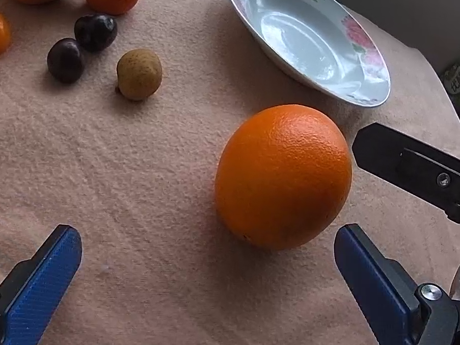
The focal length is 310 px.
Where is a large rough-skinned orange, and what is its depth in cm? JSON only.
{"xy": [284, 167], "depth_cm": 12.0}
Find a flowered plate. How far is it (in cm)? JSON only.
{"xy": [309, 34], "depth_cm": 29.4}
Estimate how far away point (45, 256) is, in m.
0.085
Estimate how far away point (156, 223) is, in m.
0.141
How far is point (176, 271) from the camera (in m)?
0.132
